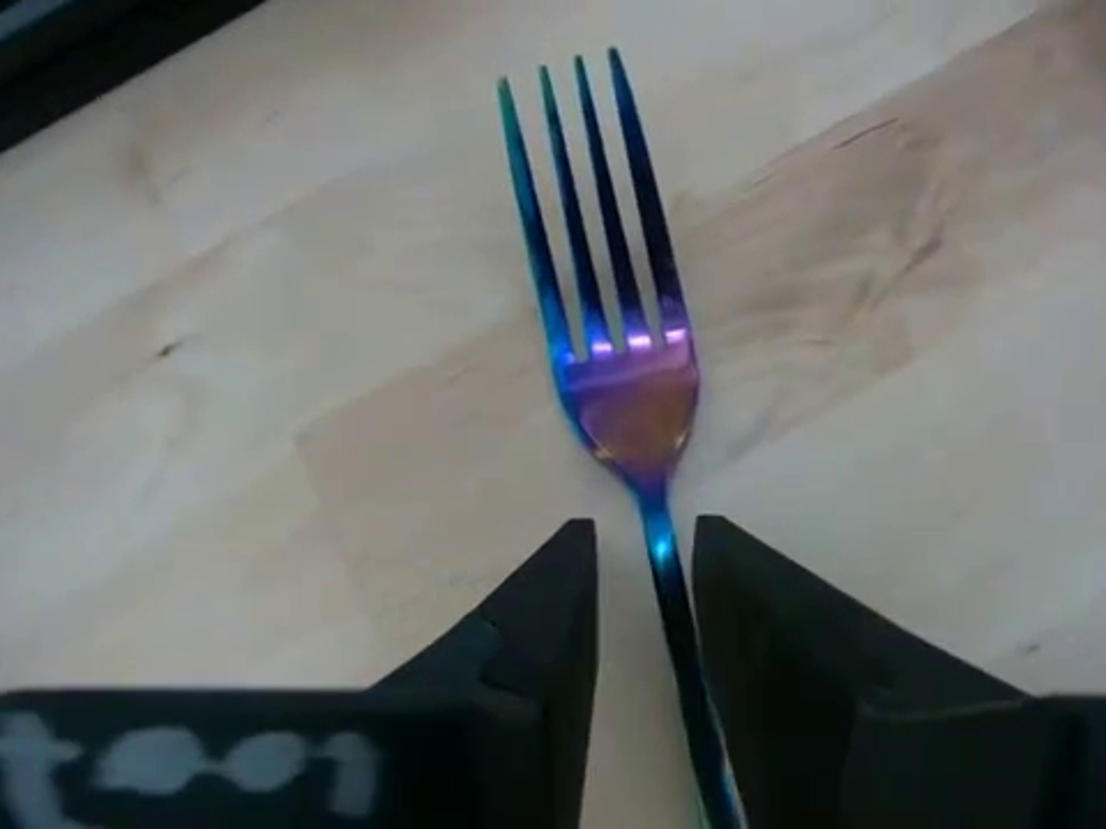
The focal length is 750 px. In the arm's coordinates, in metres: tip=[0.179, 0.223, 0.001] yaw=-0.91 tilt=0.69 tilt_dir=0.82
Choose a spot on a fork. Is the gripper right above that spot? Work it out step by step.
Fork: at (614, 346)
Going straight down, the gripper lands at: (656, 563)
Error right in the picture: about -0.006 m
Error up in the picture: about 0.035 m
Picture right, in the arm's axes = (cos(yaw), sin(yaw)) = (cos(-0.91), sin(-0.91)) = (0.614, -0.790)
Picture up, in the arm's axes = (-sin(yaw), cos(yaw)) = (0.790, 0.614)
Move = error right * picture right + error up * picture up = -0.006 * (0.614, -0.790) + 0.035 * (0.790, 0.614) = (0.024, 0.026) m
Goal = tip + move = (0.179, 0.223) + (0.024, 0.026) = (0.203, 0.249) m
Distance to move = sqrt(0.024^2 + 0.026^2) = 0.035 m
Lined up (within 0.02 m)? 0.035 >= 0.02, so no
